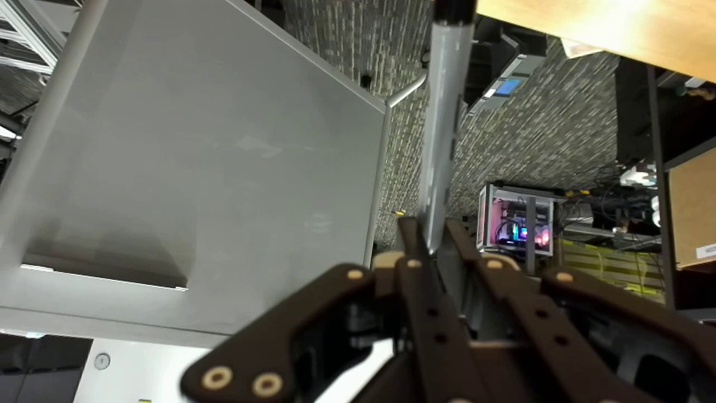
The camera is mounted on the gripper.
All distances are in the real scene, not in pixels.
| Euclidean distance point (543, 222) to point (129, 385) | 5.98 metres |
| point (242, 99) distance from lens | 1.39 metres |
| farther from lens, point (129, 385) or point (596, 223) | point (129, 385) |
